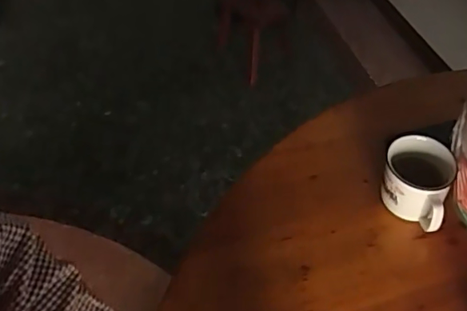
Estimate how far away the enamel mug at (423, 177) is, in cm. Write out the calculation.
Endpoints: (425, 135), (425, 231)
Actual size ≈ 15.3 cm
Apparent size = 231 - 135 = 96 px
Focal length ≈ 510 px
Depth = focal length * actual size / apparent size = 510 * 15.3 / 96 = 81.3 cm
